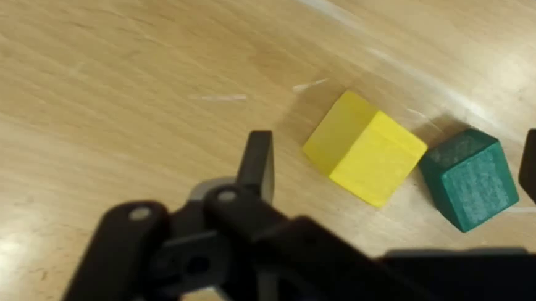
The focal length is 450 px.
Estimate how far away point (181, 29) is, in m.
0.21
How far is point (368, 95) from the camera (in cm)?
23.9
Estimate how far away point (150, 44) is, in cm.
20.6
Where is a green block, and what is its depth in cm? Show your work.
Position in the image: (464, 167)
Opposite edges: (448, 139), (491, 217)
Span in pixels = sqrt((491 - 448)^2 + (217 - 139)^2) = 89 px
True span ≈ 4.7 cm
Depth = focal length * true span / span in pixels = 450 * 4.7 / 89 = 23.8 cm
